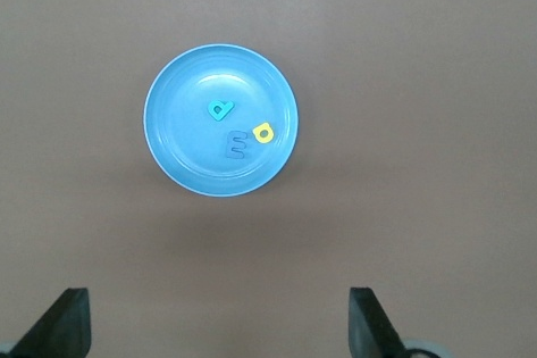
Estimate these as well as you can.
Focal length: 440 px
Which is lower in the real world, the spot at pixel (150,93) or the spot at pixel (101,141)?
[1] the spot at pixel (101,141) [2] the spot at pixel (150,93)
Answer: 1
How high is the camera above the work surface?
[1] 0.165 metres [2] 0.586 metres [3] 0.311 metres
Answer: 2
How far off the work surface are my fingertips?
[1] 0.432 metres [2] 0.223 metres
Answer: 1
